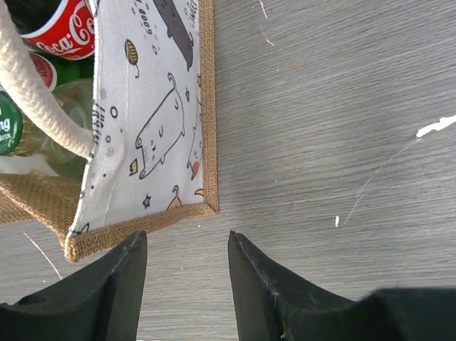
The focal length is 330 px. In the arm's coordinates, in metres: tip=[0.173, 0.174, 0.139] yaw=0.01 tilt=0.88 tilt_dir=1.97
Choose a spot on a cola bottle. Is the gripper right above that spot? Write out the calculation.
Cola bottle: at (55, 23)
Spot straight below the gripper: (257, 209)
Offset right in the image ≈ -0.062 m
Offset up in the image ≈ 0.101 m
Image right, in the arm's axes = (cos(yaw), sin(yaw)) = (cos(0.01), sin(0.01)) = (1.000, 0.010)
Image up, in the arm's axes = (-sin(yaw), cos(yaw)) = (-0.010, 1.000)
Move = offset right · image right + offset up · image up = -0.062 · (1.000, 0.010) + 0.101 · (-0.010, 1.000) = (-0.063, 0.100) m
New position = tip + move = (0.173, 0.174) + (-0.063, 0.100) = (0.110, 0.274) m
Length of the move = √((-0.063)² + 0.100²) = 0.118 m
Lined up (within 0.02 m)? 0.118 ≥ 0.02, so no
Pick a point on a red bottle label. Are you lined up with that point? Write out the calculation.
Red bottle label: at (66, 36)
Spot straight below the gripper: (257, 209)
Offset right in the image ≈ -0.064 m
Offset up in the image ≈ 0.099 m
Image right, in the arm's axes = (cos(yaw), sin(yaw)) = (cos(0.01), sin(0.01)) = (1.000, 0.010)
Image up, in the arm's axes = (-sin(yaw), cos(yaw)) = (-0.010, 1.000)
Move = offset right · image right + offset up · image up = -0.064 · (1.000, 0.010) + 0.099 · (-0.010, 1.000) = (-0.065, 0.098) m
New position = tip + move = (0.173, 0.174) + (-0.065, 0.098) = (0.108, 0.272) m
Length of the move = √((-0.065)² + 0.098²) = 0.118 m
Lined up (within 0.02 m)? 0.118 ≥ 0.02, so no
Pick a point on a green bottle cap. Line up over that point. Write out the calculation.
Green bottle cap: at (0, 121)
Spot straight below the gripper: (257, 209)
Offset right in the image ≈ -0.067 m
Offset up in the image ≈ 0.053 m
Image right, in the arm's axes = (cos(yaw), sin(yaw)) = (cos(0.01), sin(0.01)) = (1.000, 0.010)
Image up, in the arm's axes = (-sin(yaw), cos(yaw)) = (-0.010, 1.000)
Move = offset right · image right + offset up · image up = -0.067 · (1.000, 0.010) + 0.053 · (-0.010, 1.000) = (-0.068, 0.052) m
New position = tip + move = (0.173, 0.174) + (-0.068, 0.052) = (0.105, 0.226) m
Length of the move = √((-0.068)² + 0.052²) = 0.086 m
Lined up before moving (within 0.02 m)? 0.086 ≥ 0.02, so no
